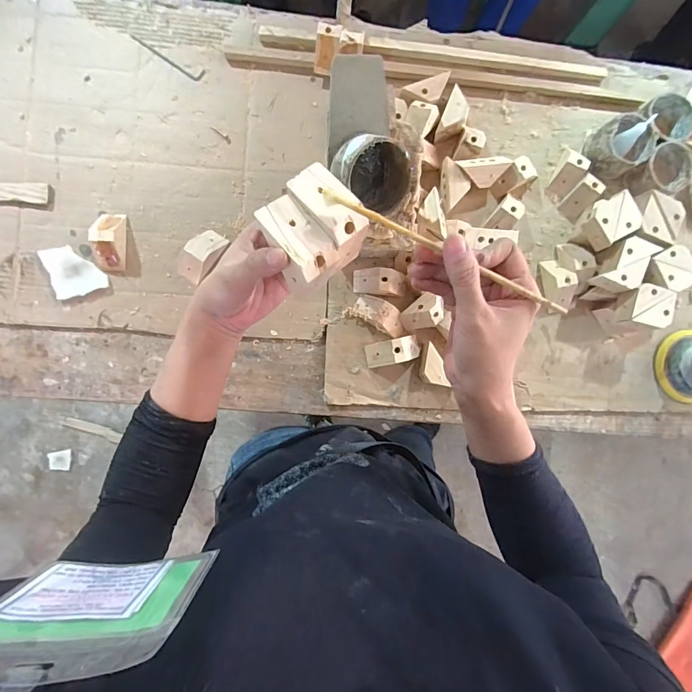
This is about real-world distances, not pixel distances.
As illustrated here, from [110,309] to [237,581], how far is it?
0.506 m

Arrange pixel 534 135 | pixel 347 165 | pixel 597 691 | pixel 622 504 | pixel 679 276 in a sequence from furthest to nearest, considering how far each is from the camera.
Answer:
pixel 622 504, pixel 534 135, pixel 679 276, pixel 347 165, pixel 597 691

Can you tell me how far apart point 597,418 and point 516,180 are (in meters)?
0.406

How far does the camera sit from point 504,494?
1.095 ft

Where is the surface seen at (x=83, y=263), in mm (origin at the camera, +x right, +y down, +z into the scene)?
(-390, -122, 560)

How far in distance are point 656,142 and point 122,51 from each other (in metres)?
0.852

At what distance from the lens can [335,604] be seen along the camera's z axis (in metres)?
0.211

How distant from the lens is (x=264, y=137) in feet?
1.985

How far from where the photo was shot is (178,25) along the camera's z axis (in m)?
0.606

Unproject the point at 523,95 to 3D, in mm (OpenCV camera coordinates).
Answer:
(302, -425, 642)

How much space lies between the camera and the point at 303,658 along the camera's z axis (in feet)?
0.612

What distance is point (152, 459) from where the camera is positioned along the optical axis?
13.86 inches

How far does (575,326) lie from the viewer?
0.615m

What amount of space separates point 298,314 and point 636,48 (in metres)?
1.769

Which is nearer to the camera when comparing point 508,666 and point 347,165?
point 508,666

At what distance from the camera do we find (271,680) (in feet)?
0.572

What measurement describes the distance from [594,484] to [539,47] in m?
1.601

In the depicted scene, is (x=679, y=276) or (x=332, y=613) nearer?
(x=332, y=613)

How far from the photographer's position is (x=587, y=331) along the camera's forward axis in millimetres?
621

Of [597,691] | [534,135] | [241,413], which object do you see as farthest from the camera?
[241,413]

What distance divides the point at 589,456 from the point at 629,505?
0.898 ft

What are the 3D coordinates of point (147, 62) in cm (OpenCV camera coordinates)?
(-31.2, -44.5, 59.4)

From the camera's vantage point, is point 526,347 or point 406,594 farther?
point 526,347
